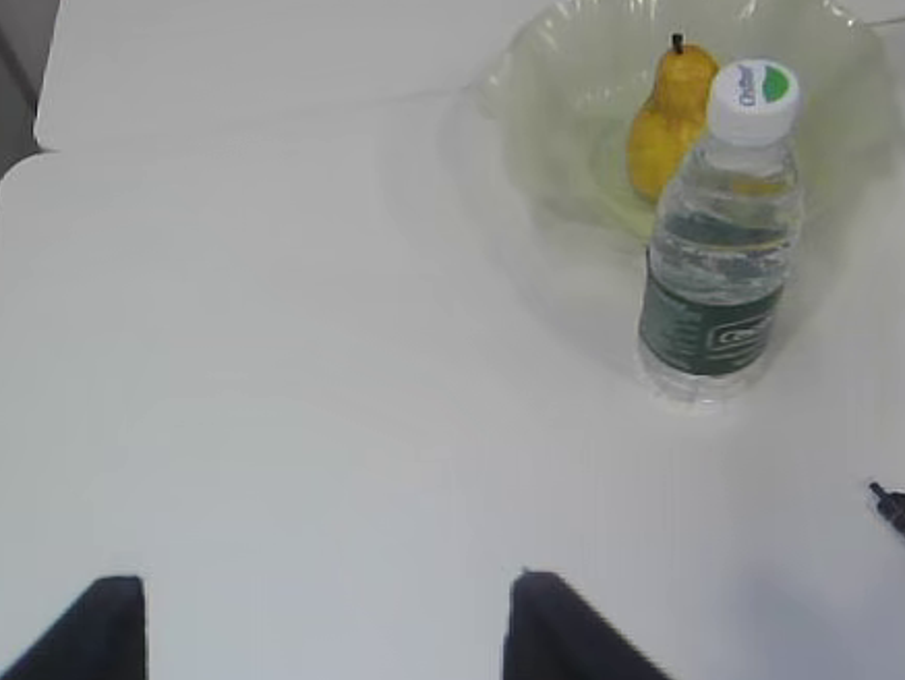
If the photo were rotated a quarter turn counterclockwise, would the bottle located at (732, 206) end up nearer the top or bottom? Answer: top
A stop to keep the bottle located at (732, 206) from being dragged toward the gripper should go on which side of the bottle located at (732, 206), right or left, in the camera's view? Answer: left
